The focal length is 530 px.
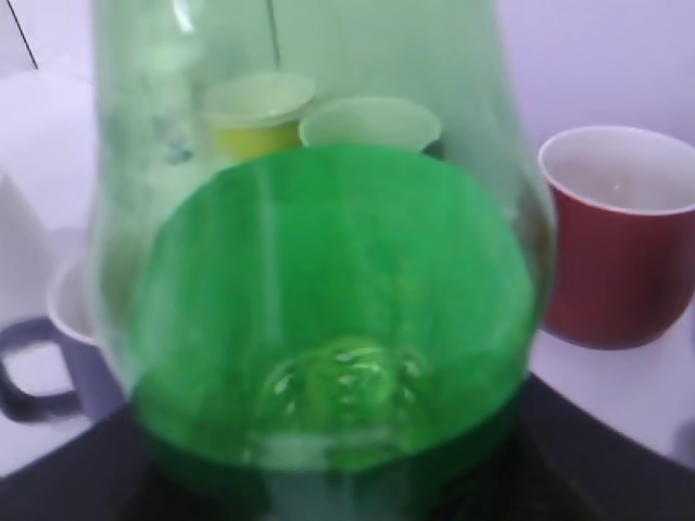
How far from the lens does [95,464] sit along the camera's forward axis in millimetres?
66

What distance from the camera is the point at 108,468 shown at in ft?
0.214

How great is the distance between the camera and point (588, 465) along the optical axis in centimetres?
6.4

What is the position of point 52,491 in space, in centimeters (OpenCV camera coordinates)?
(-3.3, 2.8, 6.0)

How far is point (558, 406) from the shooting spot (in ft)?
0.262

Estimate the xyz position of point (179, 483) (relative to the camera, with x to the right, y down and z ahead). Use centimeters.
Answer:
(-2.2, 3.1, 6.8)

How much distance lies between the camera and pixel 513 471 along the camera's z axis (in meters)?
0.066

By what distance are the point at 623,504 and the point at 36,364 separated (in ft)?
0.913

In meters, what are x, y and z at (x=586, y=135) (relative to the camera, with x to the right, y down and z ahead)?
(0.116, -0.052, 0.263)

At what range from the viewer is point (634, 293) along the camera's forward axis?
0.740ft

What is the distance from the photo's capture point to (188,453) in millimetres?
73

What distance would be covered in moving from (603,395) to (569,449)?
0.175 m

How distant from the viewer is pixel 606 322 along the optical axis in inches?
9.27

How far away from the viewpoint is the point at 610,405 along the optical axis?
0.712 feet
